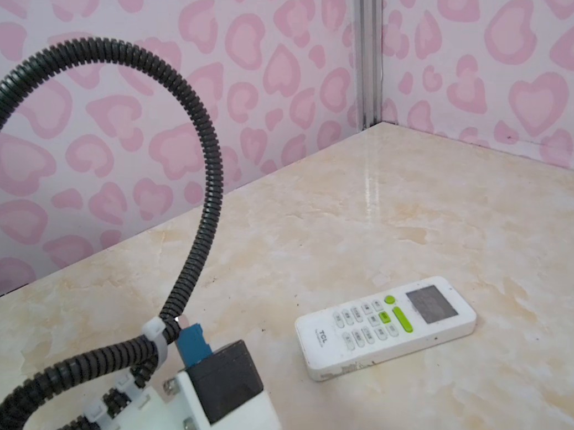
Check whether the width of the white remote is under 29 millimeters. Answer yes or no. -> No.
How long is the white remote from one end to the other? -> 140 millimeters.
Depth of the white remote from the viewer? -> 300 millimeters.
